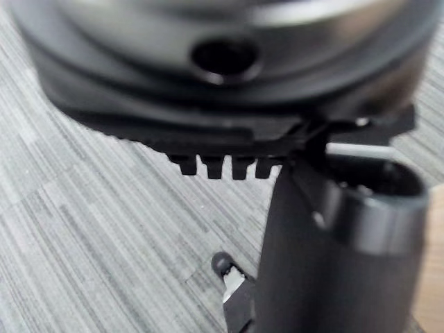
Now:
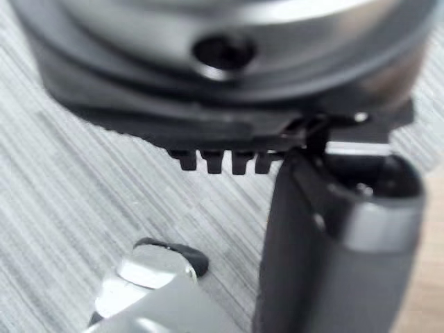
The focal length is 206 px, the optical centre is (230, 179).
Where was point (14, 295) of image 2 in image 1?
[105, 293]
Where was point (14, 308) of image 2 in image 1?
[105, 305]
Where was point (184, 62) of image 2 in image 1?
moved
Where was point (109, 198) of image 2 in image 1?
[179, 203]
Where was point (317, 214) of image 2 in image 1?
on the gripper
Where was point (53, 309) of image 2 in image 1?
[138, 306]
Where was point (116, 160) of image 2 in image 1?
hidden
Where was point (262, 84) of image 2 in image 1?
moved
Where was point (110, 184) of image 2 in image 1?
[179, 191]
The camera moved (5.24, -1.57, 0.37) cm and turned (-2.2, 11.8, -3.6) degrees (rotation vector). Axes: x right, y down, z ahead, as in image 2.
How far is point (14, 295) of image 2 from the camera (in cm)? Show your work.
Same point in image 1: (105, 293)
Lens distortion: too large to triangulate
Estimated depth ≈ 44.0 cm
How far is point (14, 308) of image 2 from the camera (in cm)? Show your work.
Same point in image 1: (105, 305)
Lens distortion: too large to triangulate
Estimated depth ≈ 43.4 cm
